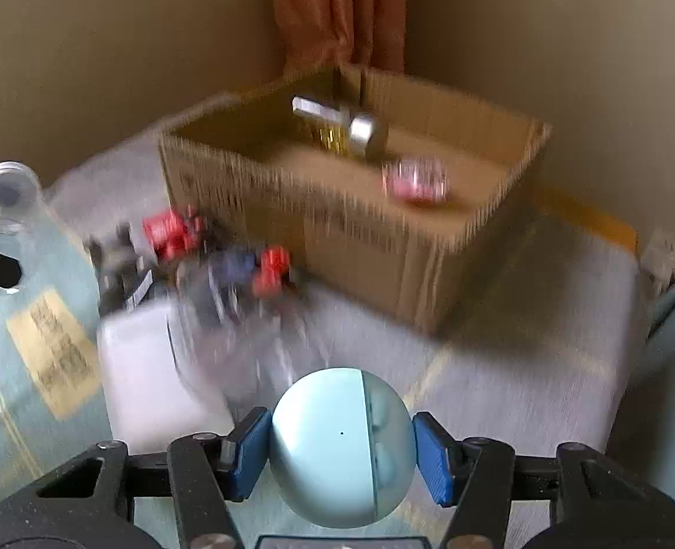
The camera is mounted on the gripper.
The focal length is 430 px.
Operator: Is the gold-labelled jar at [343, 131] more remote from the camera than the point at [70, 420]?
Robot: yep
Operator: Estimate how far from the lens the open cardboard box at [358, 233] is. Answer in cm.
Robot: 25.1 centimetres
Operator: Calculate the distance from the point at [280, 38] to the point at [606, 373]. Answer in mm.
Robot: 840 millimetres
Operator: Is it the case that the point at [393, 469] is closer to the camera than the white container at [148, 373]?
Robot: yep
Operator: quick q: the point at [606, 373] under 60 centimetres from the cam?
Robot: yep
